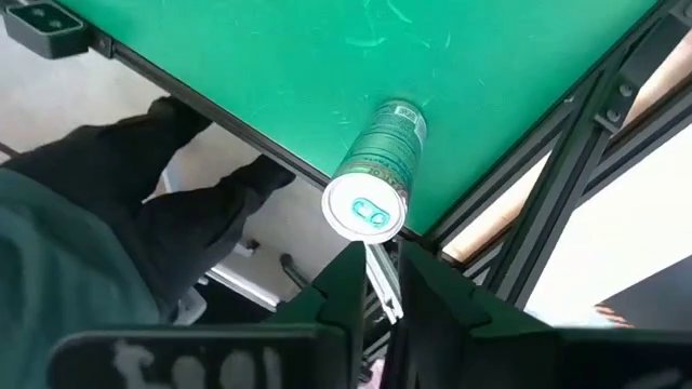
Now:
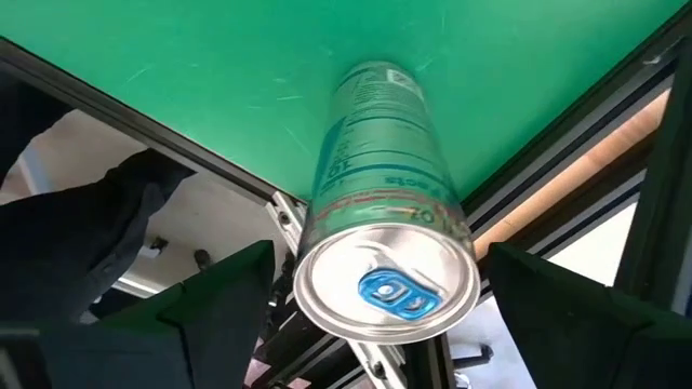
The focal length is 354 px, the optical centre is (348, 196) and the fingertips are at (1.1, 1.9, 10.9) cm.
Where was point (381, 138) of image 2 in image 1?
[375, 142]
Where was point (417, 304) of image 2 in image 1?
[380, 220]
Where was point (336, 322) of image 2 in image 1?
[343, 226]
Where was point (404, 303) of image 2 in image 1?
[373, 215]
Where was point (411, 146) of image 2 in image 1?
[389, 146]
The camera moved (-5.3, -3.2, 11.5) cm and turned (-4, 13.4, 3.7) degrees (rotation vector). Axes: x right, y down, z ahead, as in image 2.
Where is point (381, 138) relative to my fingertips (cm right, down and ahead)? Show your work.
In image 1: (375, 142)
Lens distortion: small
Corrected for the turn = (375, 142) rotated by (4, -13.4, -3.7) degrees = (287, 117)
Shift in x = 287 - 381 = -94 px
Pixels from centre = 287 - 348 = -61 px
Depth = (focal length × move right - pixels from centre × move ahead) / shift = (354 × (-5.3) - (-61) × 11.5) / (-94) = (-1876.2 - (-701.5)) / (-94) = -1174.7 / (-94) = 12.5 cm
Right of the camera = (x - centre x) × depth / focal length = (381 - 348) × 12.5 / 354 = 1.2 cm
Down from the camera = (y - centre y) × depth / focal length = (138 - 196) × 12.5 / 354 = -2.0 cm
Offset = (right, down, depth) - fingertips = (1.2, -2.0, 12.5) - (1.1, 1.9, 10.9) = (0.1, -3.9, 1.6) cm
Between the fingers? no
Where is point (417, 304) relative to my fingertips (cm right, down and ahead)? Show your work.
In image 1: (380, 220)
Lens distortion: small
Corrected for the turn = (380, 220) rotated by (4, -13.4, -3.7) degrees = (298, 196)
Shift in x = 298 - 417 = -119 px
Pixels from centre = 298 - 348 = -50 px
Depth = (focal length × move right - pixels from centre × move ahead) / shift = (354 × (-5.3) - (-50) × 11.5) / (-119) = (-1876.2 - (-575)) / (-119) = -1301.2 / (-119) = 10.9 cm
Right of the camera = (x - centre x) × depth / focal length = (417 - 348) × 10.9 / 354 = 2.1 cm
Down from the camera = (y - centre y) × depth / focal length = (304 - 196) × 10.9 / 354 = 3.3 cm
Offset = (right, down, depth) - fingertips = (2.1, 3.3, 10.9) - (1.1, 1.9, 10.9) = (1.0, 1.4, 0.0) cm
Between the fingers? maybe
